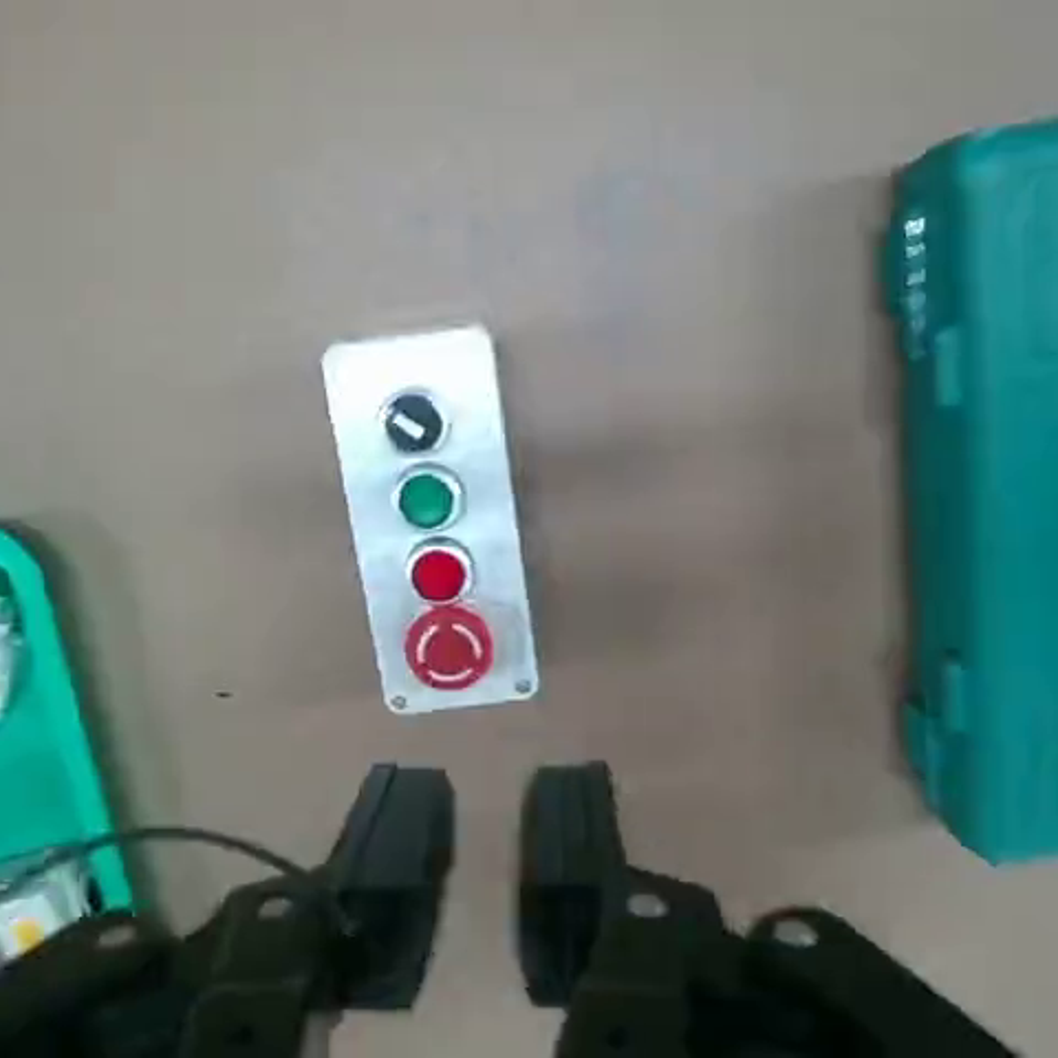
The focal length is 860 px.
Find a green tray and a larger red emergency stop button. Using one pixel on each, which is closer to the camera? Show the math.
Green tray: at (20, 781), depth: about 46.7 cm
Larger red emergency stop button: at (446, 640), depth: about 37.2 cm
Depths: 37.2 < 46.7
Answer: larger red emergency stop button
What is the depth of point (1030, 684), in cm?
39.6
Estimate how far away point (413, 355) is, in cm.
35.6
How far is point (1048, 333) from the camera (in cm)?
35.9
